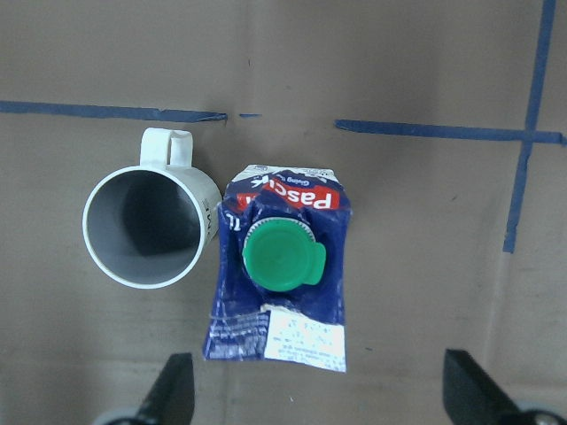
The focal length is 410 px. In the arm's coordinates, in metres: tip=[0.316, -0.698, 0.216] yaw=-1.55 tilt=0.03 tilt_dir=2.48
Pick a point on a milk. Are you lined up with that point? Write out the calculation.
Milk: at (283, 292)
Spot straight below the gripper: (314, 340)
Gap right in the picture ≈ -0.013 m
Gap up in the picture ≈ 0.020 m
Picture right, in the arm's axes = (cos(yaw), sin(yaw)) = (cos(-1.55), sin(-1.55)) = (0.021, -1.000)
Picture up, in the arm's axes = (-sin(yaw), cos(yaw)) = (1.000, 0.021)
Move = gap right * picture right + gap up * picture up = -0.013 * (0.021, -1.000) + 0.020 * (1.000, 0.021) = (0.020, 0.013) m
Target = tip + move = (0.316, -0.698) + (0.020, 0.013) = (0.336, -0.685) m
Length of the move = sqrt(0.020^2 + 0.013^2) = 0.024 m
Lined up (within 0.02 m)? 0.024 >= 0.02, so no
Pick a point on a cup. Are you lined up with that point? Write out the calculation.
Cup: at (151, 229)
Spot straight below the gripper: (314, 340)
Gap right in the picture ≈ -0.133 m
Gap up in the picture ≈ 0.022 m
Picture right, in the arm's axes = (cos(yaw), sin(yaw)) = (cos(-1.55), sin(-1.55)) = (0.021, -1.000)
Picture up, in the arm's axes = (-sin(yaw), cos(yaw)) = (1.000, 0.021)
Move = gap right * picture right + gap up * picture up = -0.133 * (0.021, -1.000) + 0.022 * (1.000, 0.021) = (0.019, 0.133) m
Target = tip + move = (0.316, -0.698) + (0.019, 0.133) = (0.335, -0.565) m
Length of the move = sqrt(0.019^2 + 0.133^2) = 0.134 m
Lined up (within 0.02 m)? 0.134 >= 0.02, so no
